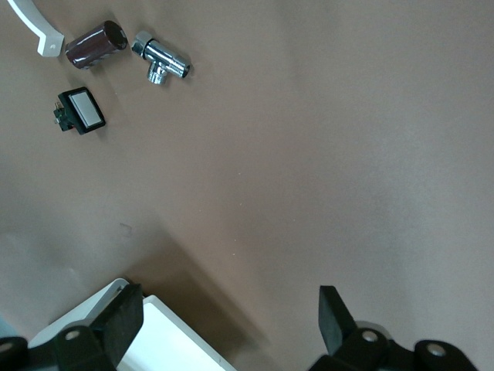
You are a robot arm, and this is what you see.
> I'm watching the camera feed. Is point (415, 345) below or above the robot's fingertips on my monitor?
Below.
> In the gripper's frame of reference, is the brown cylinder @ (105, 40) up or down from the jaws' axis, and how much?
Up by 0.199 m.
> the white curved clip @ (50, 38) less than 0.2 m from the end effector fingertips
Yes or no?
No.
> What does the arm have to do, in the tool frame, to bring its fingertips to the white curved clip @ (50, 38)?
Left by 0.208 m, up by 0.212 m and forward by 0.180 m.
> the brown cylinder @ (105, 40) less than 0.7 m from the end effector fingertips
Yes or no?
Yes.
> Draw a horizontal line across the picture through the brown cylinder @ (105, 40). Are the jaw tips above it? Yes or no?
No.
